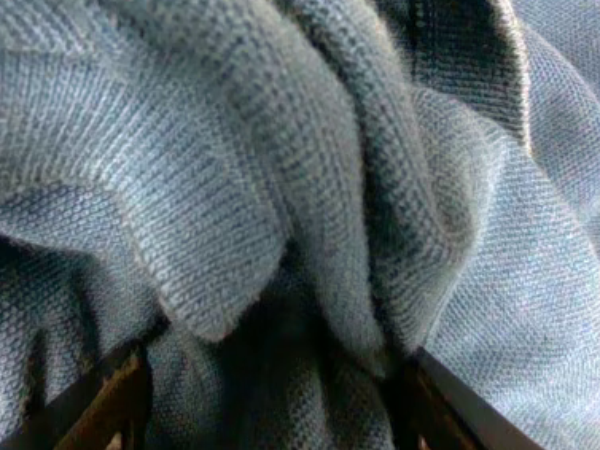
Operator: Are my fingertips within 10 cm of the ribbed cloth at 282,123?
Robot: yes
